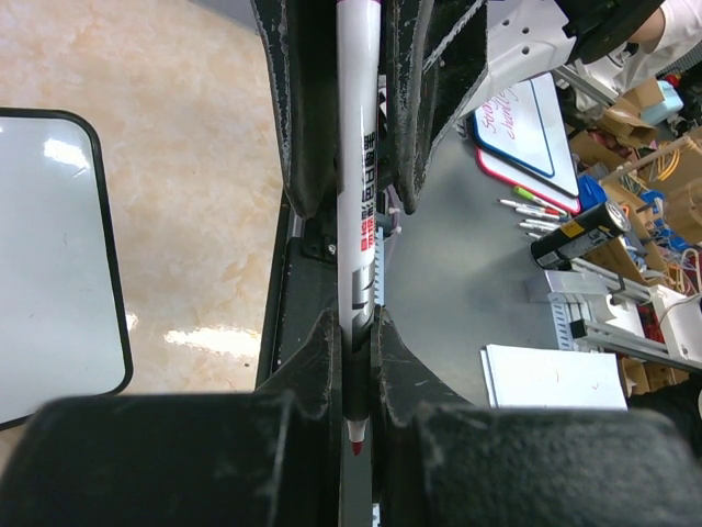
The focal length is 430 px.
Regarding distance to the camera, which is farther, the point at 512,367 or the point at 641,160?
the point at 641,160

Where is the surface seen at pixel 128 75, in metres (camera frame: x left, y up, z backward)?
(0.261, 0.216, -0.486)

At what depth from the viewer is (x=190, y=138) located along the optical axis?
49.5 centimetres

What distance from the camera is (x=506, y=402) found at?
1.887 feet

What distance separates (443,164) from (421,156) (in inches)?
25.54

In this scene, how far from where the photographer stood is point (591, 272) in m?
0.76

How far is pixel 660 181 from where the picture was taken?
8.963 feet

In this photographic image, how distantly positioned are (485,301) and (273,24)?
0.58m

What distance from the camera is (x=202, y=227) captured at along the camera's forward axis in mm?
457

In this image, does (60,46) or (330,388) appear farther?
(60,46)

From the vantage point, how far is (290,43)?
11.0 centimetres

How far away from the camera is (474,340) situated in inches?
23.38

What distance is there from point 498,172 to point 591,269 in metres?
0.25

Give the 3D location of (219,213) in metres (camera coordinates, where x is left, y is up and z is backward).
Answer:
(0.152, 0.056, -0.476)

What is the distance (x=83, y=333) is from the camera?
0.31 meters

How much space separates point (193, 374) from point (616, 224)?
612mm

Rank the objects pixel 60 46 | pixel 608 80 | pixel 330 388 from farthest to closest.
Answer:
pixel 608 80, pixel 60 46, pixel 330 388
